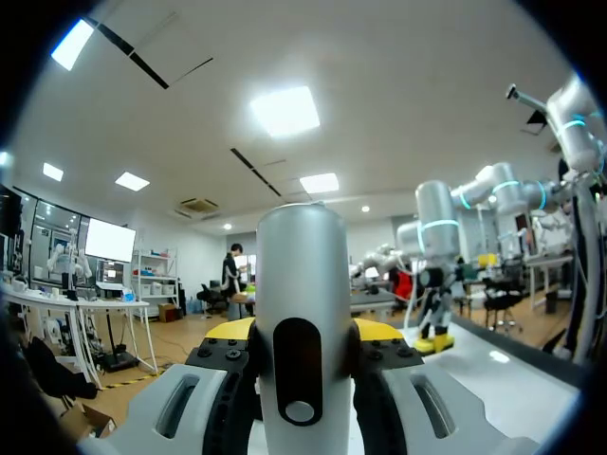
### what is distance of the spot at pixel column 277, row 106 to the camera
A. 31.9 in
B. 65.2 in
B.

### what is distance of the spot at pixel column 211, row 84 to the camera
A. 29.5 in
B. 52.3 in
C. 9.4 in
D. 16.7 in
B.

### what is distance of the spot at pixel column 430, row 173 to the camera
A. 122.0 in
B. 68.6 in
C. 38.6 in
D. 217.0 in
A.

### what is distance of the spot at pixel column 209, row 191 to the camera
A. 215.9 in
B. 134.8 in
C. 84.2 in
B.

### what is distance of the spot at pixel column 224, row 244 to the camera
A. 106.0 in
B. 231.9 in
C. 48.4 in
B.

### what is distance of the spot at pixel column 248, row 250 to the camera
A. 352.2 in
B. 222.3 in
B.

